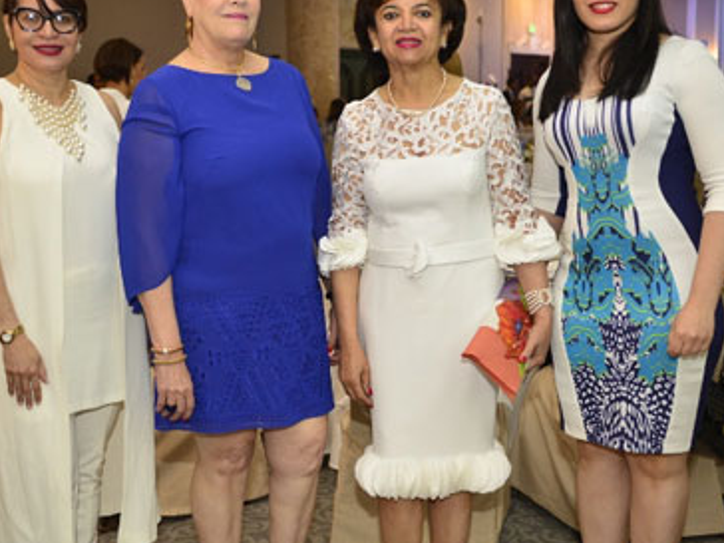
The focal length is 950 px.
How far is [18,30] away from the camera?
2.07 meters

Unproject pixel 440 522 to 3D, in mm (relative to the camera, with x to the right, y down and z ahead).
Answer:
(191, 612, 2326)

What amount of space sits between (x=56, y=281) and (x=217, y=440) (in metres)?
0.53

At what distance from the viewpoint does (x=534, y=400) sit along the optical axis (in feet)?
10.7

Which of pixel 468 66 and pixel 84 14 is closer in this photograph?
pixel 84 14

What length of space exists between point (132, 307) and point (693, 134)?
129 cm

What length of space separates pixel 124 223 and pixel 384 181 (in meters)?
0.58

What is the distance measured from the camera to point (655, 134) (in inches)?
79.9

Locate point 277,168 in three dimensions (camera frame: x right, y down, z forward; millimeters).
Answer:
(-187, -228, 2104)

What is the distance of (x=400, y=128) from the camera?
2.15 meters

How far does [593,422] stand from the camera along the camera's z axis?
225 centimetres

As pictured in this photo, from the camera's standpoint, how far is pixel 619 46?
6.83 feet

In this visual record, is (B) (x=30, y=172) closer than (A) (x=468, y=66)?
Yes

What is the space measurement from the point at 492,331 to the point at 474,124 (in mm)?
462

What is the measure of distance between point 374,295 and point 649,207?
24.9 inches

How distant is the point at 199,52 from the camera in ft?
6.95

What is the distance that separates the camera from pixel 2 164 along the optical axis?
6.68 feet

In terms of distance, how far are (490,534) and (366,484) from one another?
77 cm

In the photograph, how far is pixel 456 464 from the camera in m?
2.23

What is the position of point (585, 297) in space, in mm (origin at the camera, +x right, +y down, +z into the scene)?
(507, 59, 2185)
